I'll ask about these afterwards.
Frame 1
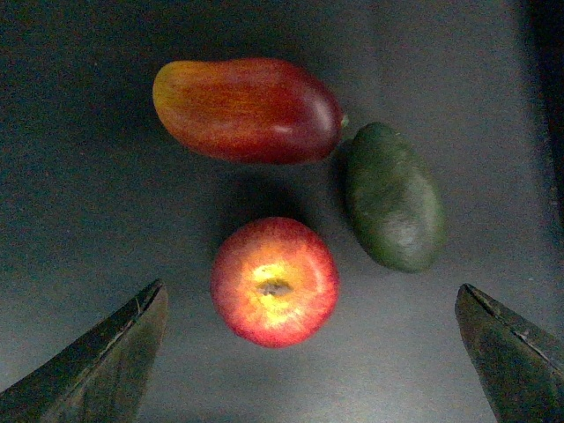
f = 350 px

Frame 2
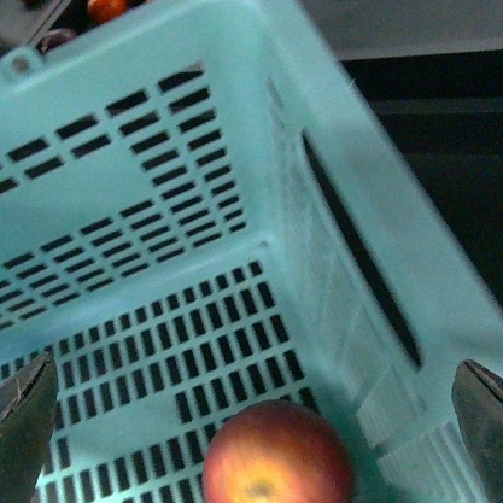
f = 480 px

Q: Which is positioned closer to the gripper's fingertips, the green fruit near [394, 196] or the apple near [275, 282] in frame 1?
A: the apple
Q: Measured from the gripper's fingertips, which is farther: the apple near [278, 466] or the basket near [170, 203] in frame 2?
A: the basket
